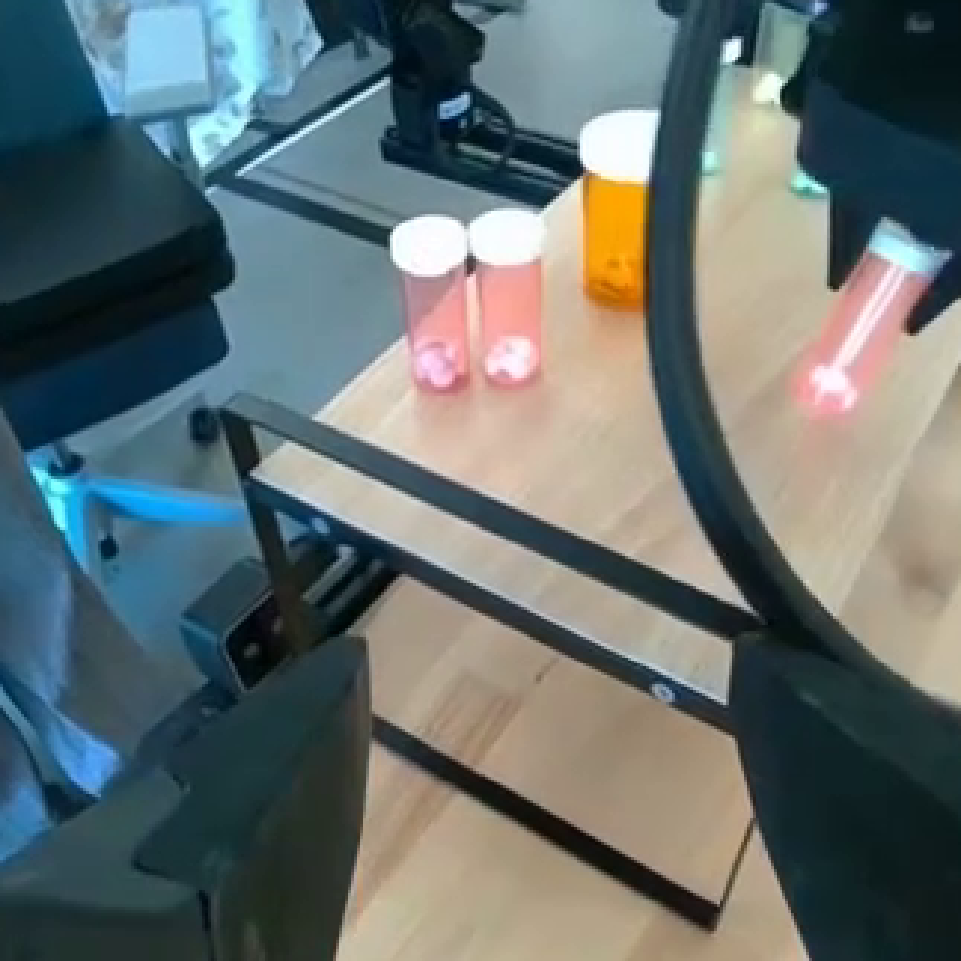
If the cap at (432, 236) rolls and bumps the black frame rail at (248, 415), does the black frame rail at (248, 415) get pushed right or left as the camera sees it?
left
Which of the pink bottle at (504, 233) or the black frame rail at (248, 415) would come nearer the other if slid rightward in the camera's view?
the black frame rail
